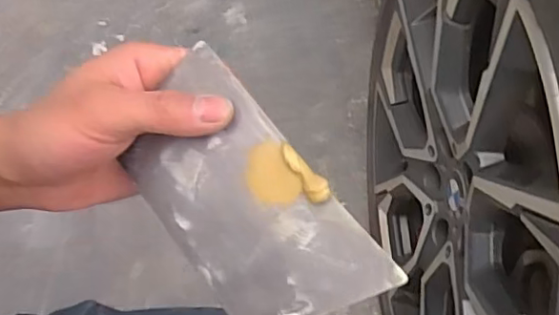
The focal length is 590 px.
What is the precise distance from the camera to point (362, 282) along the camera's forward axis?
238mm

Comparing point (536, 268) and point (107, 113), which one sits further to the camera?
point (536, 268)

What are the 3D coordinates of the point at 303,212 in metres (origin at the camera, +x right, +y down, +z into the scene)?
(0.010, 0.023, 0.249)

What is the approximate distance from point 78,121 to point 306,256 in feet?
0.379

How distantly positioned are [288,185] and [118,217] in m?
0.714

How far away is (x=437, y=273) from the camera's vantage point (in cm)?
62.2

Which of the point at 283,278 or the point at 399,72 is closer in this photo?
the point at 283,278

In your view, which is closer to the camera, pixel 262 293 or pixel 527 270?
pixel 262 293

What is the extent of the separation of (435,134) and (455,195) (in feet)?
0.224

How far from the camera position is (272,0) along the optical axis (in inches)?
49.61

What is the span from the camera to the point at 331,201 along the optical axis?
0.802 ft

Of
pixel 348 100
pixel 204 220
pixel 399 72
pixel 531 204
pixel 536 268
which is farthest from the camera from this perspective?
pixel 348 100

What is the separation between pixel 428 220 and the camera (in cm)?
65.9

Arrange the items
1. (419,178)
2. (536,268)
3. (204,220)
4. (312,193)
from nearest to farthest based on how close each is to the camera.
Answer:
(312,193)
(204,220)
(536,268)
(419,178)

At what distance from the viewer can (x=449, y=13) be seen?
0.540 m

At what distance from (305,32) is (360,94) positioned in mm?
210

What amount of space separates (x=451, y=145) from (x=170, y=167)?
360 mm

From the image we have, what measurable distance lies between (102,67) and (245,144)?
0.078 meters

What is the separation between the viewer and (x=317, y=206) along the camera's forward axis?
247mm

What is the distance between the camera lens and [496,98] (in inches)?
17.85

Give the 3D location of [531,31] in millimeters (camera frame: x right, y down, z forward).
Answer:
(170, -85, 386)

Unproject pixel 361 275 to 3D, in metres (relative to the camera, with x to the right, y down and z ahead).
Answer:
(0.034, 0.048, 0.239)

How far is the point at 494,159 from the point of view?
49.3cm
